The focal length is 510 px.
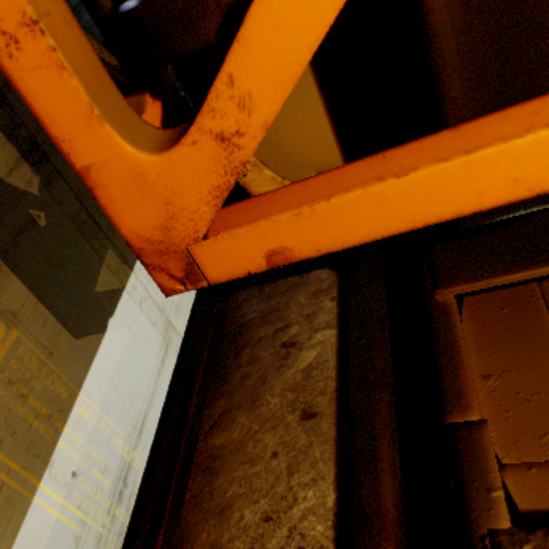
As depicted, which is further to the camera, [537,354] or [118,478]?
[118,478]

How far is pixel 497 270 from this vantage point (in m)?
1.24

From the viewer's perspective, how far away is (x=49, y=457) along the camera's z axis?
3424mm

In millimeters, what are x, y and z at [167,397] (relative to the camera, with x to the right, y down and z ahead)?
(-332, 381, 1493)

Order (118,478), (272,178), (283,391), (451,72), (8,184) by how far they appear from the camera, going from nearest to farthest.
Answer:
(451,72) → (272,178) → (283,391) → (8,184) → (118,478)

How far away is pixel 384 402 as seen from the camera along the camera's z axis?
1124mm

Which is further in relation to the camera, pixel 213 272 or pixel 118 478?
pixel 118 478

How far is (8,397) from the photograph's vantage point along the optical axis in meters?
3.24

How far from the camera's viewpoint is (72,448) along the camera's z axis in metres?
3.65

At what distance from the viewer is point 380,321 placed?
131 centimetres

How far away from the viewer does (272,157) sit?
1.20 metres

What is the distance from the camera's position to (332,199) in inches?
33.3

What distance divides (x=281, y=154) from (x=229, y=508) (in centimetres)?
82

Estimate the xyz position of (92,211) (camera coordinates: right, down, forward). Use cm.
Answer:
(-174, -58, 471)

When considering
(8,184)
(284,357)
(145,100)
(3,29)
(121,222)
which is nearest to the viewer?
(3,29)

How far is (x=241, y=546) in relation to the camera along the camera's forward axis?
1.03m

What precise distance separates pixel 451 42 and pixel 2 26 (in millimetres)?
626

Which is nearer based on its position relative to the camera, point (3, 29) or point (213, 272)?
point (3, 29)

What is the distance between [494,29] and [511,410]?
2.53ft

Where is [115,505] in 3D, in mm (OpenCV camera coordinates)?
(-1334, 1934, 3919)

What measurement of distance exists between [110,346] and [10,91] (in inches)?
89.8

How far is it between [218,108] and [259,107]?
0.06 meters

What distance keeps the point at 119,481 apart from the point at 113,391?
0.78m
